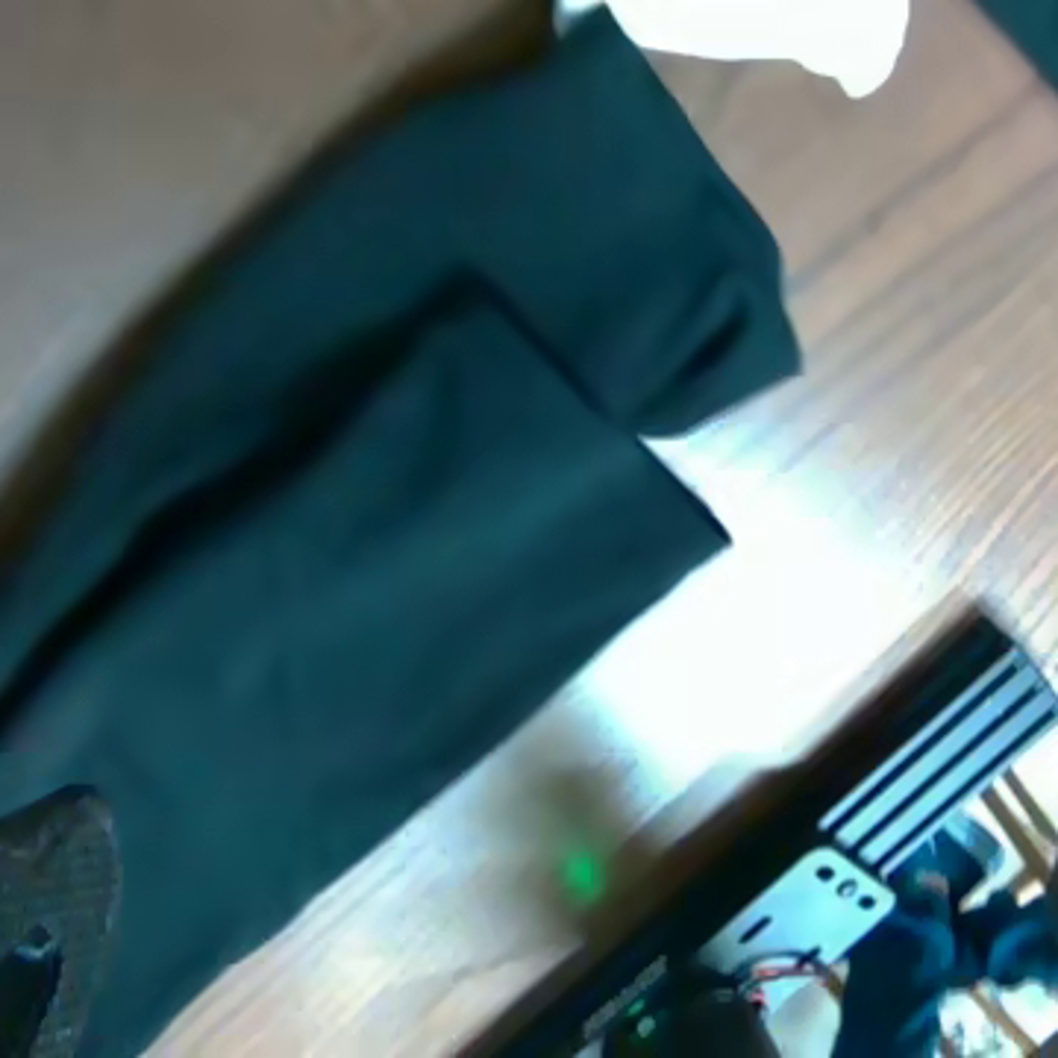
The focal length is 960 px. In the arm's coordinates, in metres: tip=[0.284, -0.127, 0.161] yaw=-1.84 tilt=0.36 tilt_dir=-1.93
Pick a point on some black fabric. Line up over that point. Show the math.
Black fabric: at (368, 527)
Spot straight below the gripper: (355, 385)
Offset right in the image ≈ -0.001 m
Offset up in the image ≈ -0.034 m
Image right, in the arm's axes = (cos(yaw), sin(yaw)) = (cos(-1.84), sin(-1.84)) = (-0.266, -0.964)
Image up, in the arm's axes = (-sin(yaw), cos(yaw)) = (0.964, -0.266)
Move = offset right × image right + offset up × image up = -0.001 × (-0.266, -0.964) + (-0.034) × (0.964, -0.266) = (-0.033, 0.010) m
Goal = tip + move = (0.284, -0.127) + (-0.033, 0.010) = (0.251, -0.117) m
Length of the move = √((-0.033)² + 0.010²) = 0.034 m
Lined up already (within 0.02 m)? 0.034 ≥ 0.02, so no
